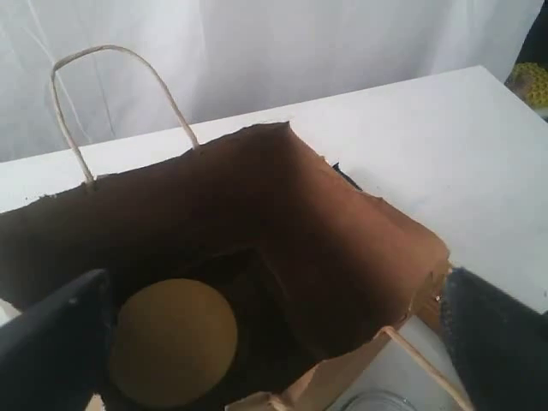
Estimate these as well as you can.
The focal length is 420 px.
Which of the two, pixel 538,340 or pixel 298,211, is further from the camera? pixel 298,211
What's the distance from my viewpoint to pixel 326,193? approximately 13.3 inches
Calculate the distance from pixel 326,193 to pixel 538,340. approximately 10.1 inches
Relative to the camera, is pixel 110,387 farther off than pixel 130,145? no
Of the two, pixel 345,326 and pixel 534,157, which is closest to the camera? pixel 345,326
